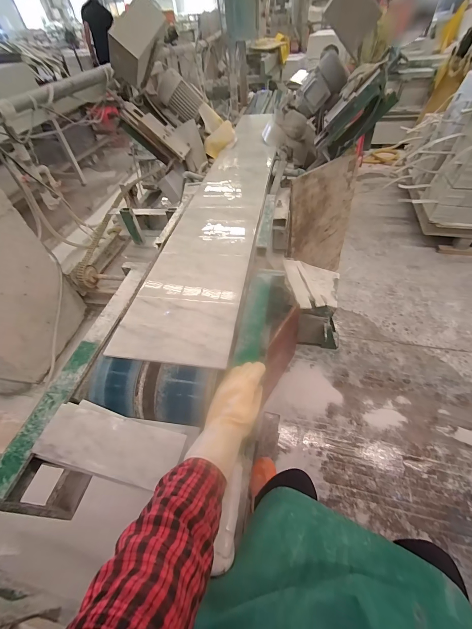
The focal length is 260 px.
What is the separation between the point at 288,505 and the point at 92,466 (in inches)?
14.93

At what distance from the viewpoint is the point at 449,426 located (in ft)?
3.633

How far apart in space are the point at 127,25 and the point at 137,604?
5.647ft

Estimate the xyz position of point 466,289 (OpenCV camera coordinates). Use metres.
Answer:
(1.451, -0.153, 1.605)

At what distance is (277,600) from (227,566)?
82 millimetres

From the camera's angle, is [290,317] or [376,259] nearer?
[290,317]

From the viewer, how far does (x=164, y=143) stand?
1314mm

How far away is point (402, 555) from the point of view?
0.422 m

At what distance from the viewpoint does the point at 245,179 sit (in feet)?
3.972

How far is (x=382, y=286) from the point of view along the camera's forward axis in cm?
167.3

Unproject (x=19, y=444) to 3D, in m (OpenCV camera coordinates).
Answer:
(-0.443, 0.269, 0.535)

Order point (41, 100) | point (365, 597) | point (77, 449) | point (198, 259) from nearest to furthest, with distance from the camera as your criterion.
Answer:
point (365, 597) < point (77, 449) < point (198, 259) < point (41, 100)

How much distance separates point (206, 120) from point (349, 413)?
164.1 centimetres

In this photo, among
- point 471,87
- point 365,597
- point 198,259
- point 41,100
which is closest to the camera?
point 365,597

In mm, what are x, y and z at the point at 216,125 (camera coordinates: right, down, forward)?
(-103, -1011, 1430)

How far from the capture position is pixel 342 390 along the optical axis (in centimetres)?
127.1

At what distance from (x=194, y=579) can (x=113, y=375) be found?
1.545 feet

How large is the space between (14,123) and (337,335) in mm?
2315

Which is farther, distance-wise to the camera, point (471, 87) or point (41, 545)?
point (471, 87)

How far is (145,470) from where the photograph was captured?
478 mm

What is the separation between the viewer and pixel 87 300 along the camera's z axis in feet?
5.584

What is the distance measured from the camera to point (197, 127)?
4.777 feet
